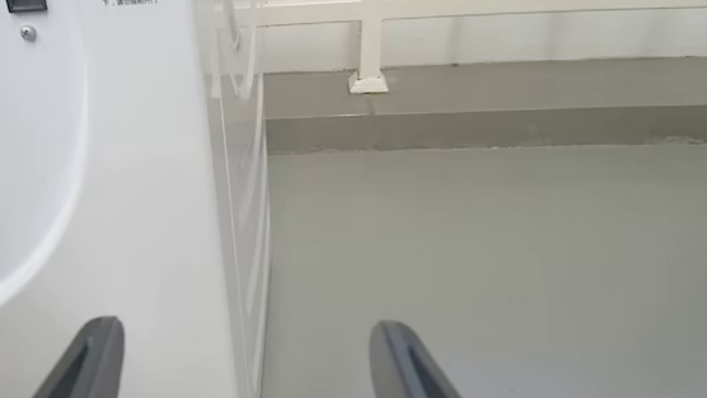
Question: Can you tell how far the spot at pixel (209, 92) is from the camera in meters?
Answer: 0.339 meters

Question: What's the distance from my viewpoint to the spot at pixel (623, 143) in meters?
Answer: 1.177 meters

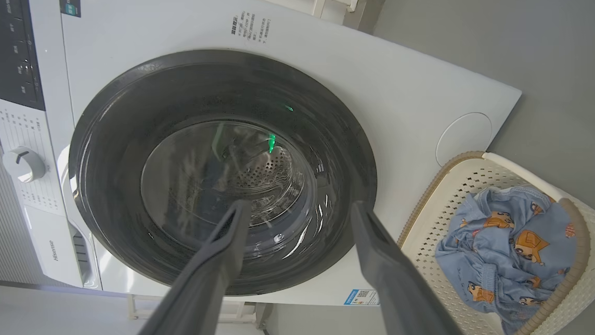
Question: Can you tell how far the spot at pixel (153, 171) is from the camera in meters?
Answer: 0.394 meters

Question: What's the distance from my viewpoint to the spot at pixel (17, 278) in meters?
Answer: 1.430 meters

